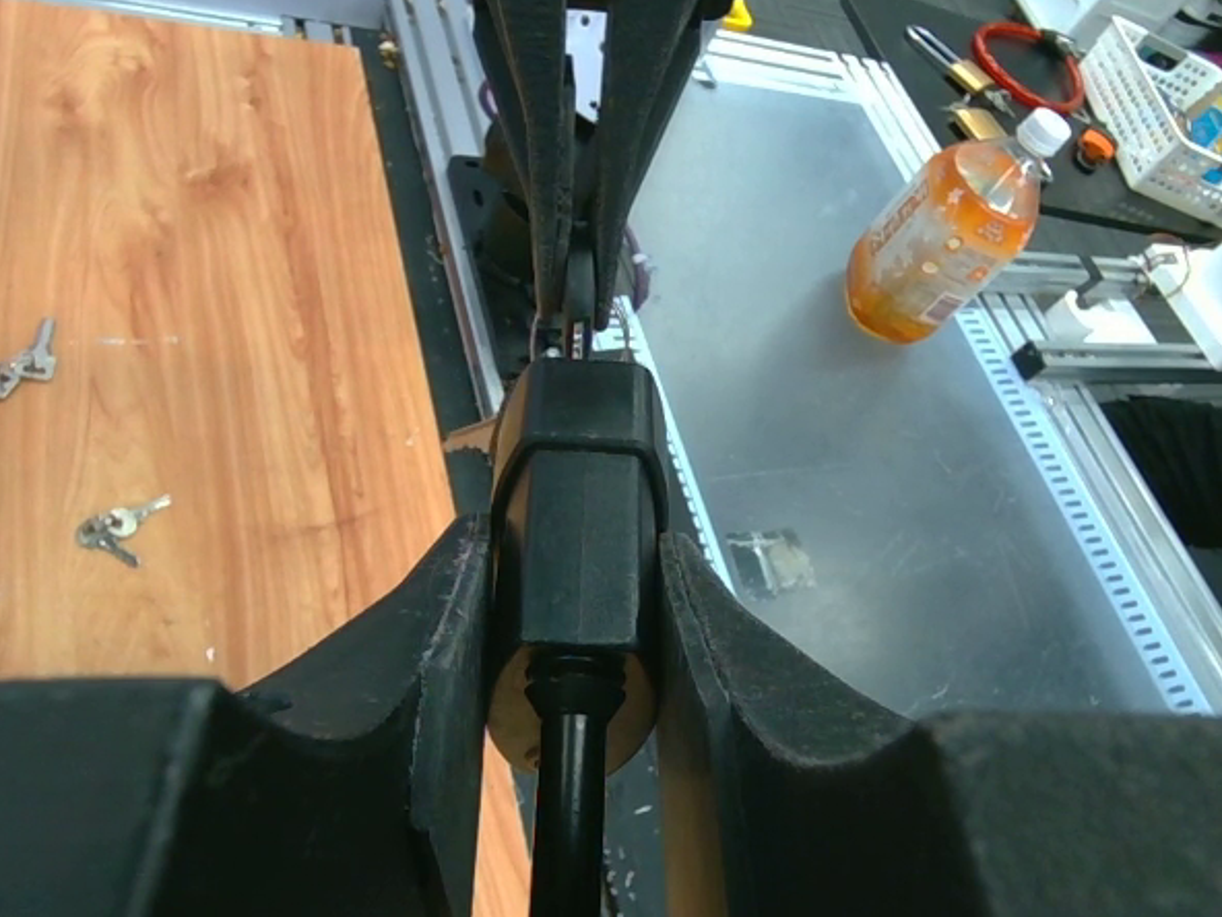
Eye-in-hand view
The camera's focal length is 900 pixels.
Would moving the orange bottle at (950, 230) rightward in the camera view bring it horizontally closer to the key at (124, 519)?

no

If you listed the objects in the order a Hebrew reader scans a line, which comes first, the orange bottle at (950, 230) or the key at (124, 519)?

the orange bottle

